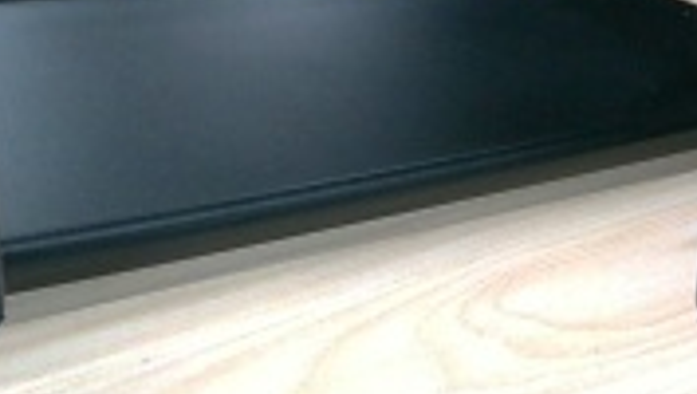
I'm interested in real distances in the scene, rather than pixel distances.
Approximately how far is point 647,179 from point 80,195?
0.566 ft

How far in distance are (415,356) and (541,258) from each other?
0.180 ft

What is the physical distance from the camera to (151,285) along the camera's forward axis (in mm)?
201

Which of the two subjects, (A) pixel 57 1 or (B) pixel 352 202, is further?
(A) pixel 57 1

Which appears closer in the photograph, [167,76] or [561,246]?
[561,246]

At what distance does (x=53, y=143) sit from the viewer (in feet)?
0.777

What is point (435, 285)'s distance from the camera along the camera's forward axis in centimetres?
21.3

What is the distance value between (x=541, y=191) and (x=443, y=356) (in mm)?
86

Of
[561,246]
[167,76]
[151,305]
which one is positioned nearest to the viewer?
[151,305]

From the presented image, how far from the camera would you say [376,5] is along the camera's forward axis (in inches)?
14.44

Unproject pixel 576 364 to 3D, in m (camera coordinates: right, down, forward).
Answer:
(0.049, 0.036, 0.194)

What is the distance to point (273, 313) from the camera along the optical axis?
197 mm

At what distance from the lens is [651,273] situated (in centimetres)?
22.8

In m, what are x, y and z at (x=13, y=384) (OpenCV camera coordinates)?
(-0.067, 0.037, 0.169)

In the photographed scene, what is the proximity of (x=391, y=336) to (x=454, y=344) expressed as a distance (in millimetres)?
14

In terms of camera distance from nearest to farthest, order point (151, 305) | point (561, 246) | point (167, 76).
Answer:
point (151, 305) → point (561, 246) → point (167, 76)

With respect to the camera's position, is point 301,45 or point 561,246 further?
point 301,45

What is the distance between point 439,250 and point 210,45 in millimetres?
131

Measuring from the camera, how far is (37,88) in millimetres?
267

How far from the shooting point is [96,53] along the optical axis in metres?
0.296

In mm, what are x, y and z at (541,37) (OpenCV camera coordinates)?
(79, -66, 353)

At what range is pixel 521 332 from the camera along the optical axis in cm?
20.2

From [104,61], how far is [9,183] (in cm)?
8.4
